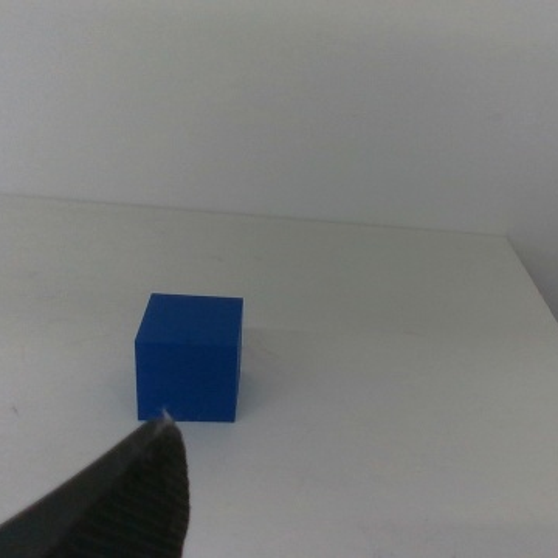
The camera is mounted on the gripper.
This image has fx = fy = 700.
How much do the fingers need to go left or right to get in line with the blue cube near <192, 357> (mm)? 95 millimeters to the left
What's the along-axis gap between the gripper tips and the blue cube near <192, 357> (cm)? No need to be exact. approximately 23 centimeters
